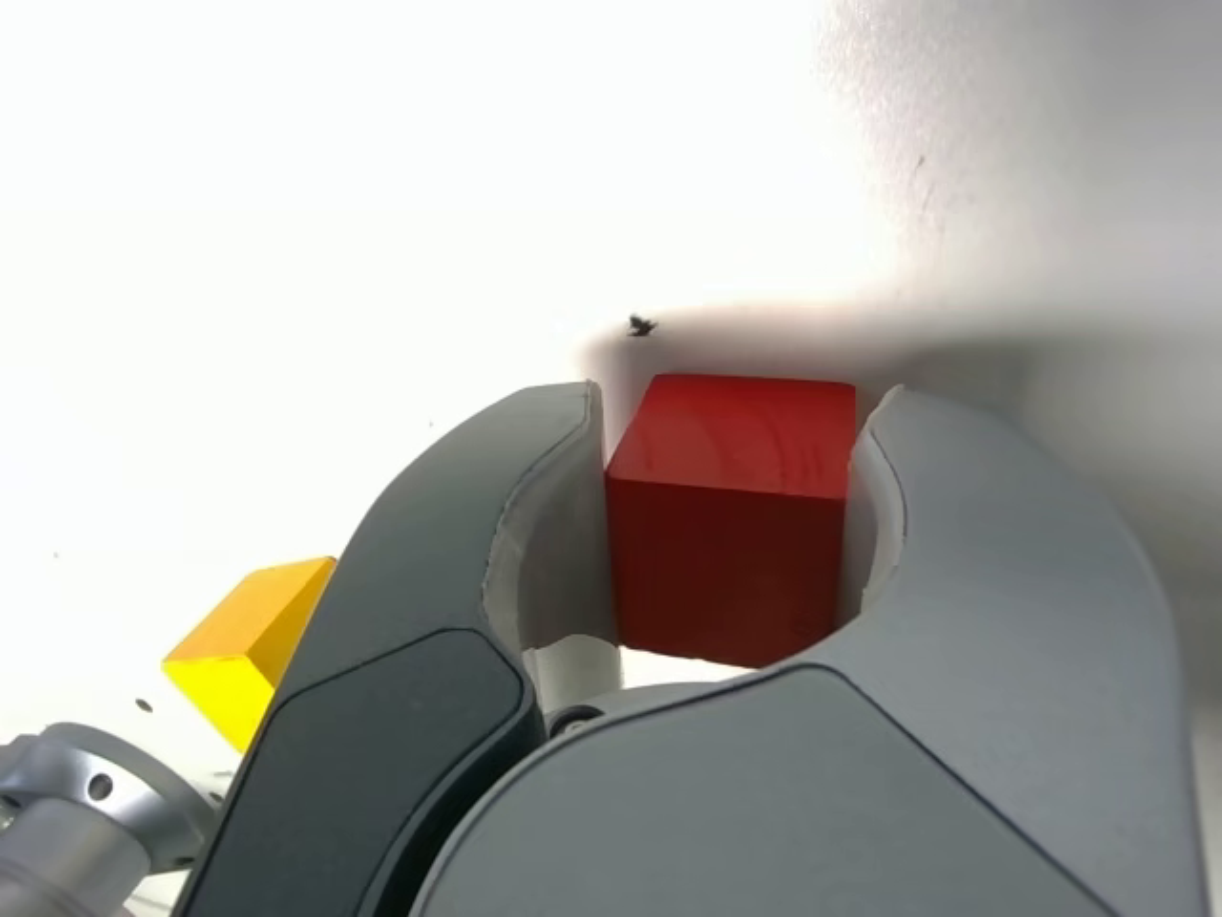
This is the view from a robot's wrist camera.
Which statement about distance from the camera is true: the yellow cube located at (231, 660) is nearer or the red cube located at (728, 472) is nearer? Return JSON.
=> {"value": "the red cube is nearer"}
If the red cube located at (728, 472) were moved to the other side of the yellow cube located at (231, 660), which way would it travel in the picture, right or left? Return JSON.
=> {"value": "left"}
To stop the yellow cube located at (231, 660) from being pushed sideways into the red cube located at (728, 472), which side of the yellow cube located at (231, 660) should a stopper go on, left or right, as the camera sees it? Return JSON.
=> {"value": "right"}
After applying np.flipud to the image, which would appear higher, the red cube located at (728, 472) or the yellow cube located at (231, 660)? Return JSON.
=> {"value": "the yellow cube"}
